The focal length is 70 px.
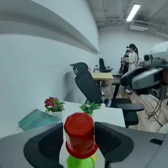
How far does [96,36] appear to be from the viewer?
260.5 centimetres

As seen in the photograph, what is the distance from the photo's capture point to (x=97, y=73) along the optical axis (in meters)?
1.823

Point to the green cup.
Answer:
[80, 165]

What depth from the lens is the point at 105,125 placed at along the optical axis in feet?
0.244

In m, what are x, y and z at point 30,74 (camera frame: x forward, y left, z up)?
(0.387, 0.369, 0.072)

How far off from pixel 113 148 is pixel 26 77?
52.8 centimetres

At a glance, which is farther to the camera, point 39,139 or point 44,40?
point 44,40

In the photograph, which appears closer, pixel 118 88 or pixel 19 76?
pixel 19 76

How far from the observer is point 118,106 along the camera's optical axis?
0.532 meters

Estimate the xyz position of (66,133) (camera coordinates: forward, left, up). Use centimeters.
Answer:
(7.9, 2.5, -7.1)

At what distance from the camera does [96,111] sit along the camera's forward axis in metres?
0.418

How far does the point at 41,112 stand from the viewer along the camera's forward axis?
37.7 cm

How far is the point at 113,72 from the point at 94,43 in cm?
280.5

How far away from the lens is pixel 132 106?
49.1 centimetres

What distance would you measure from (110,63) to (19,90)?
450.4 centimetres

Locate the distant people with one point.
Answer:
(131, 58)

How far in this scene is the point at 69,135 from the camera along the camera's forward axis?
7.4 cm

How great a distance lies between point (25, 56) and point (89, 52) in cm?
187.9

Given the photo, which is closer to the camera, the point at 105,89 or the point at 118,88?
the point at 118,88
